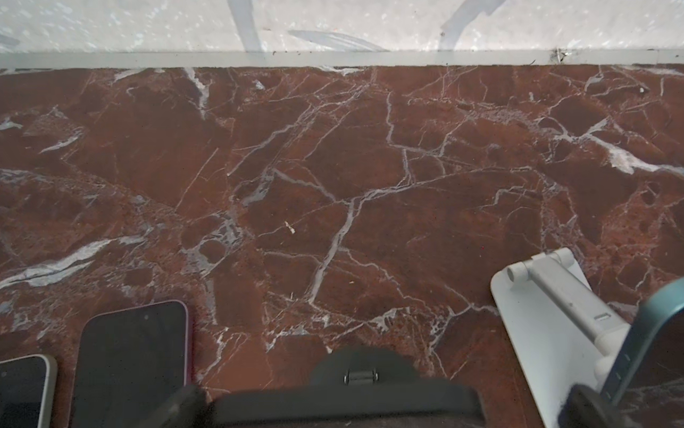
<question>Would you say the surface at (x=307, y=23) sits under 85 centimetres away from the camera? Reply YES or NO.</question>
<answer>YES.</answer>
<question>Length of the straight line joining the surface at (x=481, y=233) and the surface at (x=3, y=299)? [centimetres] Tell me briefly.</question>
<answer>Best guess: 35.4 centimetres.</answer>
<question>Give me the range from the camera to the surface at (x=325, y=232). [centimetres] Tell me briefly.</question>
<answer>Roughly 28.3 centimetres.</answer>
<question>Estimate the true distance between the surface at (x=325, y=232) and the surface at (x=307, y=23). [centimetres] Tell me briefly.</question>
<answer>Looks like 20.6 centimetres.</answer>
